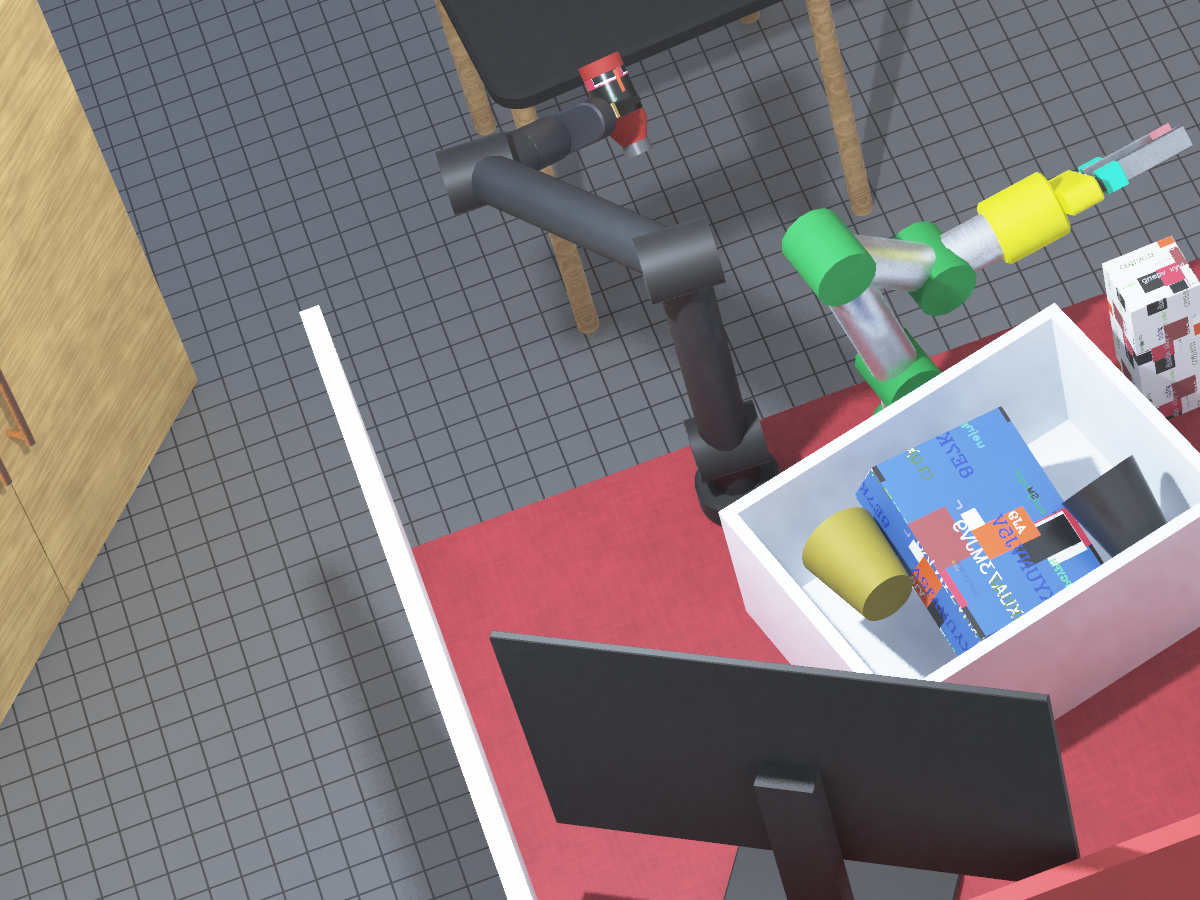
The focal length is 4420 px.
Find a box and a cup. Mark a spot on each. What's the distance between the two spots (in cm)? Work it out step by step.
Box: pixel (977, 527), depth ~ 424.2 cm
Cup: pixel (1117, 508), depth ~ 421.9 cm
Offset in the image plane ~ 13.3 cm
Depth offset = 424.2 - 421.9 = 2.3 cm
Distance = sqrt(offset in the image plane**2 + depth offset**2) = sqrt(13.3**2 + 2.3**2) = 13.5 cm
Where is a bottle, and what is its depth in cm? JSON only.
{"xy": [616, 88], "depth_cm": 460.7}
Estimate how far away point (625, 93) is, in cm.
461.0
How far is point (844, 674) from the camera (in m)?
3.83
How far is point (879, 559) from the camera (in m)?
4.21
